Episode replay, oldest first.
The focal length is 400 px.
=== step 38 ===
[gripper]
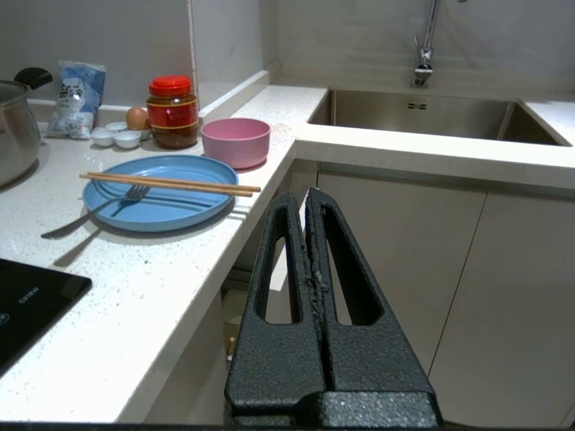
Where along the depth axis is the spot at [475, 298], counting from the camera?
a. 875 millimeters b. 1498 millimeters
a. 875 millimeters
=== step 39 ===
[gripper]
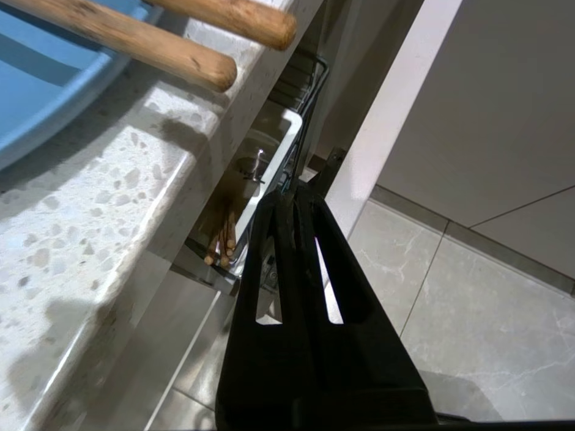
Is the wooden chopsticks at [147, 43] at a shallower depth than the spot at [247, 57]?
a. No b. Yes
b. Yes
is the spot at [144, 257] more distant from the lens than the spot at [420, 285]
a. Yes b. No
b. No
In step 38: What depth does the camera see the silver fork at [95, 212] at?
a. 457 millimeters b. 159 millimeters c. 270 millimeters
a. 457 millimeters
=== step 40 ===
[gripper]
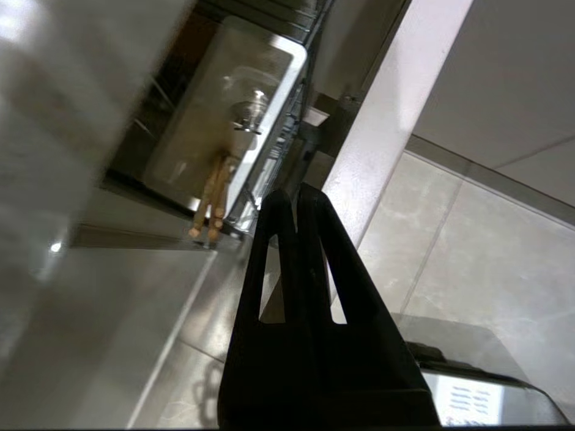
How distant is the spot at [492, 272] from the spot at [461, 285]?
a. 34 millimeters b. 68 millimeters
b. 68 millimeters
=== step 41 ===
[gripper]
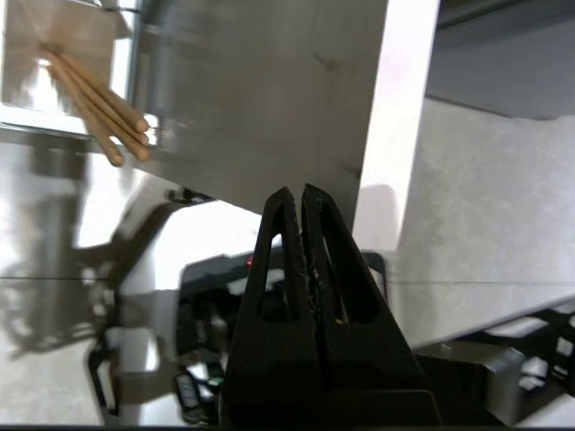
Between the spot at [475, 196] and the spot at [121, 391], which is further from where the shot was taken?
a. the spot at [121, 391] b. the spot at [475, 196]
b. the spot at [475, 196]
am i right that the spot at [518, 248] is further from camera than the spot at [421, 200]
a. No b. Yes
b. Yes
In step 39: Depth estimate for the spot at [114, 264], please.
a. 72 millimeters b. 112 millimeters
b. 112 millimeters
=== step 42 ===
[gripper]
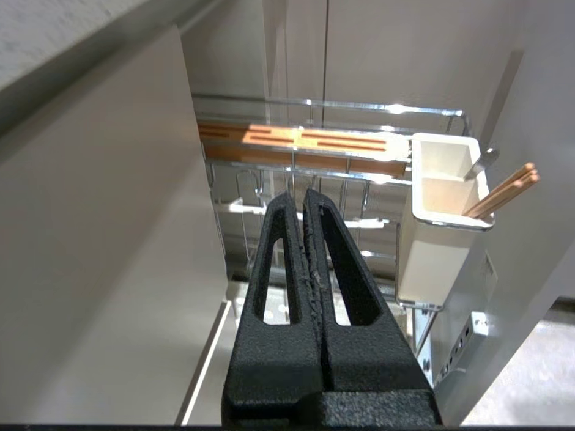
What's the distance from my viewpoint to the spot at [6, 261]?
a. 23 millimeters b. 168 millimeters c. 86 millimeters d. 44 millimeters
b. 168 millimeters
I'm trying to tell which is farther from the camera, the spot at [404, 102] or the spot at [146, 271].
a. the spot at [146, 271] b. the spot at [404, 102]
b. the spot at [404, 102]
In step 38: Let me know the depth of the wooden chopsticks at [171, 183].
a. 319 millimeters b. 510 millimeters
b. 510 millimeters
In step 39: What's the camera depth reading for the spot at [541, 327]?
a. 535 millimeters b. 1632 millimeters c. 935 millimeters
c. 935 millimeters
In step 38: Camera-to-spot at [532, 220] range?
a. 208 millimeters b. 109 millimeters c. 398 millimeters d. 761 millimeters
d. 761 millimeters
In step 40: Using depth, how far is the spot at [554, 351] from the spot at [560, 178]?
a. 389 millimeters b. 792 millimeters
a. 389 millimeters
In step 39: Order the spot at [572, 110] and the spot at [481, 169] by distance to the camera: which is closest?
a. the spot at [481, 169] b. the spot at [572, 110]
b. the spot at [572, 110]
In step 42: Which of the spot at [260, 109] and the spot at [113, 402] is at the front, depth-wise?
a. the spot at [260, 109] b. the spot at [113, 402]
b. the spot at [113, 402]
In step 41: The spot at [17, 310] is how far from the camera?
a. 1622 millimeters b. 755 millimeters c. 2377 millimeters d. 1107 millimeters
b. 755 millimeters
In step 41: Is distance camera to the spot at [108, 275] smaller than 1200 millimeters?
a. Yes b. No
a. Yes
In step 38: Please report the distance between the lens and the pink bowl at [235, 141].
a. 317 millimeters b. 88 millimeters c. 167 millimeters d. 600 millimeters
d. 600 millimeters
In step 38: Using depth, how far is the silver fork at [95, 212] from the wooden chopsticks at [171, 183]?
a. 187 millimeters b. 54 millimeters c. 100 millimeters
c. 100 millimeters
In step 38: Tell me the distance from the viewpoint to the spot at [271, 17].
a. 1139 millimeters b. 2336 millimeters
a. 1139 millimeters
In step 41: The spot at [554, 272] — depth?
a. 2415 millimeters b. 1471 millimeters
b. 1471 millimeters
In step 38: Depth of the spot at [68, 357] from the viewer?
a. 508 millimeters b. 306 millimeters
b. 306 millimeters
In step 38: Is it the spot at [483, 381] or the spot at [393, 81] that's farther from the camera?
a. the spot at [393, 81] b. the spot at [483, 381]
a. the spot at [393, 81]
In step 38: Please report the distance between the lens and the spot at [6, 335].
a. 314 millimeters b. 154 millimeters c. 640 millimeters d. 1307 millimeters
a. 314 millimeters
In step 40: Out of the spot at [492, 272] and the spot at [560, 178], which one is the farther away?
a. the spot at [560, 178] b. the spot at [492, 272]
b. the spot at [492, 272]
